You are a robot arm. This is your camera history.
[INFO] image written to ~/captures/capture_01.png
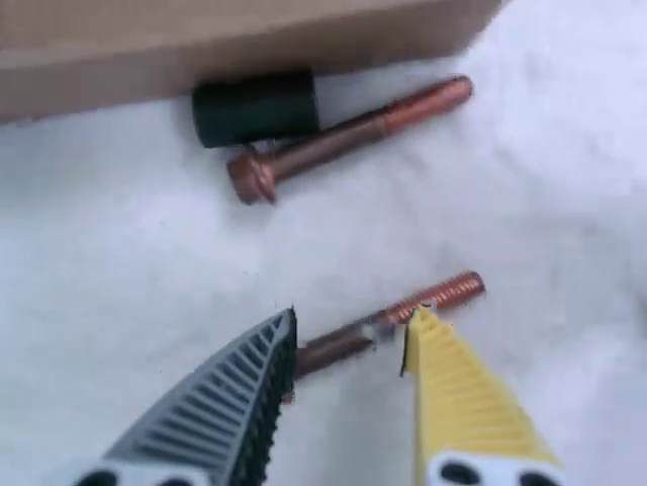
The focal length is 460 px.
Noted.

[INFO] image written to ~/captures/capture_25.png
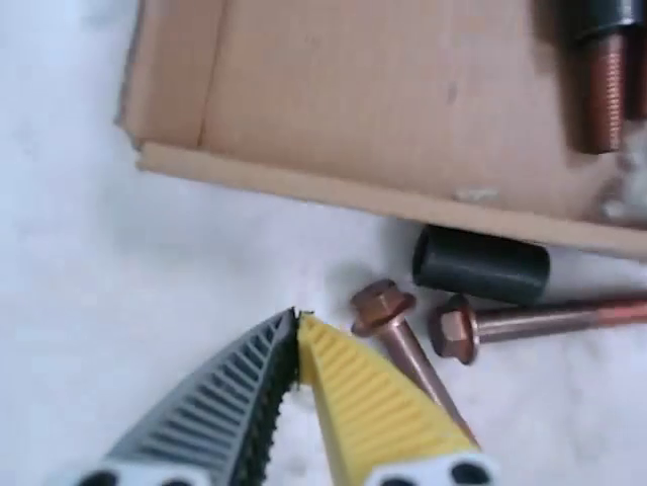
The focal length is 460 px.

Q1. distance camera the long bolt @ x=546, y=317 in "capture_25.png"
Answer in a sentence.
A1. In camera coordinates, the long bolt @ x=546, y=317 in "capture_25.png" has a depth of 21.0 centimetres.

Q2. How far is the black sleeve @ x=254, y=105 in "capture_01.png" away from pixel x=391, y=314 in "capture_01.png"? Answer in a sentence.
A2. Taking depth into account, the black sleeve @ x=254, y=105 in "capture_01.png" and pixel x=391, y=314 in "capture_01.png" are 9.1 centimetres apart.

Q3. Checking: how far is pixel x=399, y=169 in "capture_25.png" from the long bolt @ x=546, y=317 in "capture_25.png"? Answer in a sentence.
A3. The direct distance between pixel x=399, y=169 in "capture_25.png" and the long bolt @ x=546, y=317 in "capture_25.png" works out to 9.5 centimetres.

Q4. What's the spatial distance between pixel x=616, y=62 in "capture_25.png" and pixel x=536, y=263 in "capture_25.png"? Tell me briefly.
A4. Straight-line distance, pixel x=616, y=62 in "capture_25.png" to pixel x=536, y=263 in "capture_25.png": 9.9 centimetres.

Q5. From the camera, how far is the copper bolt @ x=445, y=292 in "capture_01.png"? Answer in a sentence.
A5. The distance between the lens and the copper bolt @ x=445, y=292 in "capture_01.png" is 17.5 centimetres.

